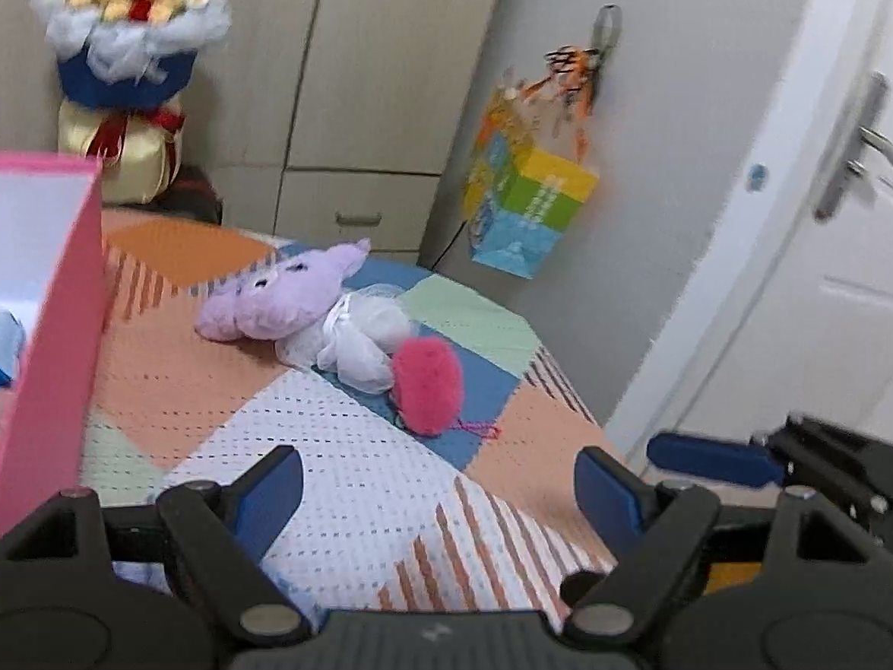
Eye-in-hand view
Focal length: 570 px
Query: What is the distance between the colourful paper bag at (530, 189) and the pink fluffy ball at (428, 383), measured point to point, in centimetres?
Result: 49.2
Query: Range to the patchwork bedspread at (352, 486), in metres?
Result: 0.305
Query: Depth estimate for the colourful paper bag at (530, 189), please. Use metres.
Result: 0.759
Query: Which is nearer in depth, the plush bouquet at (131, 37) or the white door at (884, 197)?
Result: plush bouquet
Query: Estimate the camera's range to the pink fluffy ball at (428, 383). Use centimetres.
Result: 34.1
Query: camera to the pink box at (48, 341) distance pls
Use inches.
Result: 7.6
